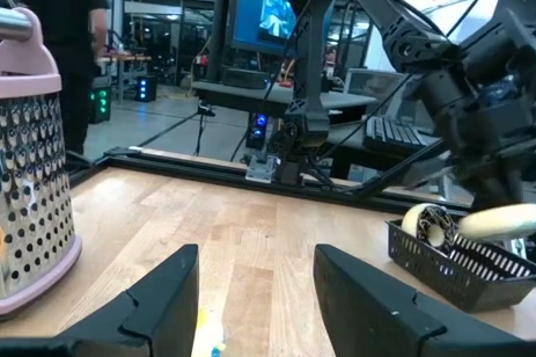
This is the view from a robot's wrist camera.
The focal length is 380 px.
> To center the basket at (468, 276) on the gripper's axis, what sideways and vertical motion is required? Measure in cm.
To line the gripper up with the basket at (468, 276) in its own frame, it should move 26.7 centimetres to the right and 17.7 centimetres down.
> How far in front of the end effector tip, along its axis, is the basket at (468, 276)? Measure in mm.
265 millimetres from the fingertips.
